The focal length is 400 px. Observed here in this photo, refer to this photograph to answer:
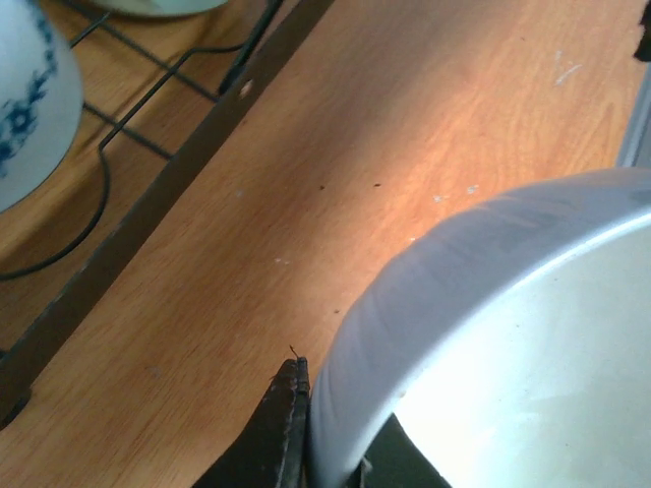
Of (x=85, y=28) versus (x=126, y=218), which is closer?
(x=126, y=218)

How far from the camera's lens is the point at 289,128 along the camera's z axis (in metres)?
0.217

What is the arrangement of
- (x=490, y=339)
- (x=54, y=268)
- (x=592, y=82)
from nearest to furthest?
(x=490, y=339) → (x=54, y=268) → (x=592, y=82)

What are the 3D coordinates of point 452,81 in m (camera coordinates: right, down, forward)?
(0.091, -0.111, 0.277)

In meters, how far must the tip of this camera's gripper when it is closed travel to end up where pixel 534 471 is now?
0.070

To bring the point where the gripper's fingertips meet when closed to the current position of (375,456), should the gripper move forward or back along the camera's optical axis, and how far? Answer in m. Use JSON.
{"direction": "back", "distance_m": 0.042}

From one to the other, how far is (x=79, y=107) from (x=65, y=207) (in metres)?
0.043

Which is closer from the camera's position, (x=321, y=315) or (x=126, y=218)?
(x=126, y=218)

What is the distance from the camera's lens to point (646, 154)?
33.8 centimetres

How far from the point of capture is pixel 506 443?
11.0 cm

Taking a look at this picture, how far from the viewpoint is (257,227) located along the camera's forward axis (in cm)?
19.5

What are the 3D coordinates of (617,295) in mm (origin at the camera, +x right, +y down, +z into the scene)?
(71, 13, 95)

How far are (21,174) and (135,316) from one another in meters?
0.067

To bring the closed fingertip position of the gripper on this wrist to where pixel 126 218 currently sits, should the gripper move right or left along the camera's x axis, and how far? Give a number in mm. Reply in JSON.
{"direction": "left", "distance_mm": 56}

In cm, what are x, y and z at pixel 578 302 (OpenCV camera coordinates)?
(6.2, 1.5, 9.6)

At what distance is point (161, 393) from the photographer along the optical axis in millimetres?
160

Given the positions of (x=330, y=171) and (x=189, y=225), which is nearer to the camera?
(x=189, y=225)

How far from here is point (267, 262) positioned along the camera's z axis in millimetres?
191

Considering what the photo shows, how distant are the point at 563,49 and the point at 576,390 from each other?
0.341 metres

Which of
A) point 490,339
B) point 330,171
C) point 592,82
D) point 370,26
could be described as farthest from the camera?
point 592,82

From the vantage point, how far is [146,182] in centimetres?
18.1

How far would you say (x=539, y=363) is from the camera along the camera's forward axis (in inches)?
4.05

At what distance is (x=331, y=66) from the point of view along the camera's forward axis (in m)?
0.241

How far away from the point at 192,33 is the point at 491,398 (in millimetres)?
219

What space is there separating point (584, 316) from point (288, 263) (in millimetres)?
127

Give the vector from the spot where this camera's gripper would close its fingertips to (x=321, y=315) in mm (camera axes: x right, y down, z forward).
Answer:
(-1, 2, 98)

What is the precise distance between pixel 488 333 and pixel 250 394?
11.3 centimetres
